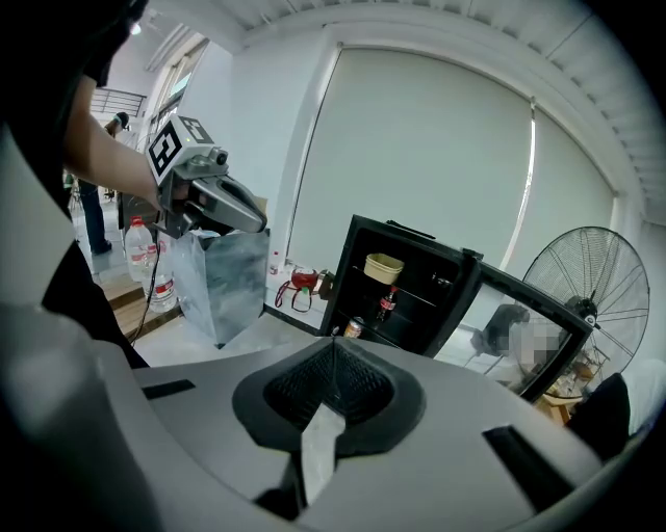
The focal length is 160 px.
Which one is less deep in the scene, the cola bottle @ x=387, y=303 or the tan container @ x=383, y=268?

The tan container.

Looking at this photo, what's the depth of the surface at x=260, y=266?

Around 115.5 cm.

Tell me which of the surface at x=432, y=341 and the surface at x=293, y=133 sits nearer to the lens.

The surface at x=432, y=341.

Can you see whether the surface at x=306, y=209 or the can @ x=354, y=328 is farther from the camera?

The surface at x=306, y=209.

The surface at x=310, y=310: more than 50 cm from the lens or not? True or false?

True.

